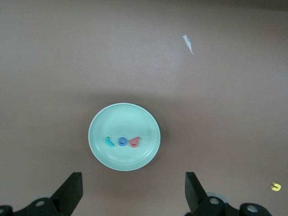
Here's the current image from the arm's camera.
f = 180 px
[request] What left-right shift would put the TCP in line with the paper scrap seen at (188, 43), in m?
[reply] 0.122 meters to the right.
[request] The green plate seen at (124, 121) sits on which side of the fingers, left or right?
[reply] Left.
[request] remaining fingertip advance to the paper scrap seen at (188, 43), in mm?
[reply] 317 millimeters.
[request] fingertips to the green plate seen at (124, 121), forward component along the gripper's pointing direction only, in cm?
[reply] 33.5 centimeters.
